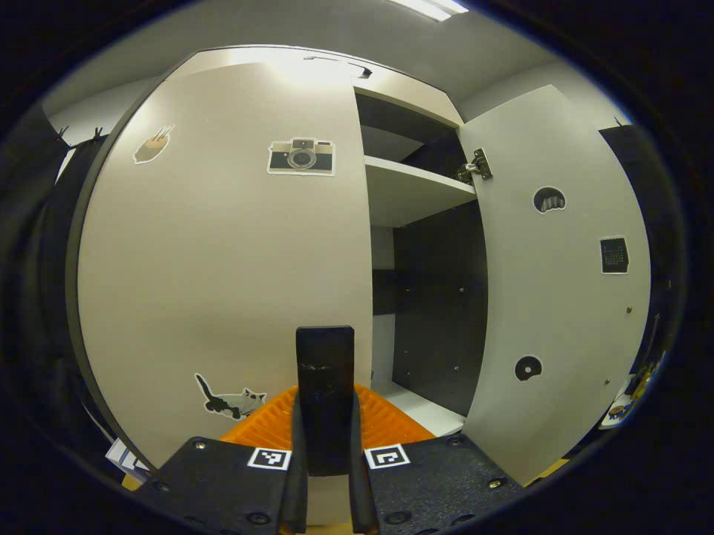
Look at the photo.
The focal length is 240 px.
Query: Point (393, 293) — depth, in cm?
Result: 59.3 cm.
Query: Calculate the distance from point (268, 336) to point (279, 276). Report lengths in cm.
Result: 5.4 cm.
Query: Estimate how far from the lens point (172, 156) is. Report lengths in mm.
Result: 156 mm.
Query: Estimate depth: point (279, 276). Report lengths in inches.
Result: 7.0 in.
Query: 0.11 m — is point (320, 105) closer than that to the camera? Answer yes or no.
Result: No.
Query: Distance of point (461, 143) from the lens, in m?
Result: 0.340 m.
